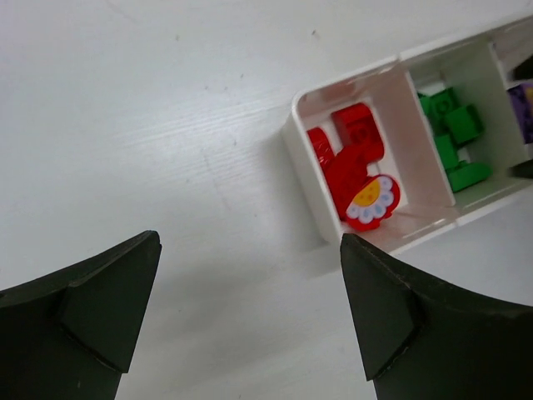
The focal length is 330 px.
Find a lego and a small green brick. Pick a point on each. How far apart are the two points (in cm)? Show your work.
Lego: pixel (354, 121), depth ≈ 31.5 cm
Small green brick: pixel (443, 142), depth ≈ 32.4 cm
Offset across the image ≈ 9.4 cm
Depth offset = 32.4 − 31.5 = 0.9 cm
Straight-line distance = √(offset across the image² + depth offset²) = √(9.4² + 0.9²) = 9.4 cm
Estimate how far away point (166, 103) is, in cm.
31.0
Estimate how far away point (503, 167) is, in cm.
32.0
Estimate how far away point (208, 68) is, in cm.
31.6
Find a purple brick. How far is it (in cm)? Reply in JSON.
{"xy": [520, 106], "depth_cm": 33.3}
